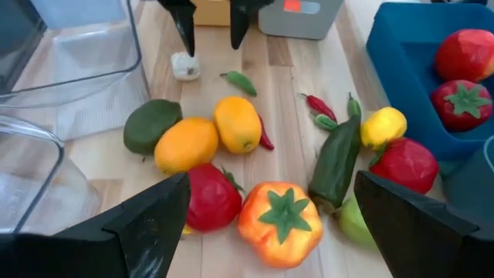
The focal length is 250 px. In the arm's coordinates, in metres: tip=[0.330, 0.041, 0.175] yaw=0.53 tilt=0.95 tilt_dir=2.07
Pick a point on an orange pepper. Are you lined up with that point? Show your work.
Orange pepper: pixel (280, 226)
Where the gripper would land if lowered straight down: (255, 247)
Offset right in the picture ≈ 0.021 m
Offset up in the picture ≈ 0.014 m
Picture right, in the arm's axes = (cos(yaw), sin(yaw)) = (cos(0.53), sin(0.53)) = (0.863, 0.506)
Picture up, in the arm's axes = (-sin(yaw), cos(yaw)) = (-0.506, 0.863)
Move = offset right × picture right + offset up × picture up = 0.021 × (0.863, 0.506) + 0.014 × (-0.506, 0.863) = (0.011, 0.023) m
Target = tip + move = (0.330, 0.041) + (0.011, 0.023) = (0.341, 0.064) m
Length of the move = √(0.011² + 0.023²) = 0.025 m
Lined up (within 0.02 m)? 0.025 ≥ 0.02, so no
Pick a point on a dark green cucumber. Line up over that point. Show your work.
Dark green cucumber: pixel (333, 171)
Where the gripper would land if lowered straight down: (255, 247)
Offset right in the picture ≈ 0.089 m
Offset up in the picture ≈ 0.083 m
Picture right, in the arm's axes = (cos(yaw), sin(yaw)) = (cos(0.53), sin(0.53)) = (0.863, 0.506)
Picture up, in the arm's axes = (-sin(yaw), cos(yaw)) = (-0.506, 0.863)
Move = offset right × picture right + offset up × picture up = 0.089 × (0.863, 0.506) + 0.083 × (-0.506, 0.863) = (0.035, 0.117) m
Target = tip + move = (0.330, 0.041) + (0.035, 0.117) = (0.365, 0.158) m
Length of the move = √(0.035² + 0.117²) = 0.122 m
Lined up before moving (within 0.02 m)? 0.122 ≥ 0.02, so no
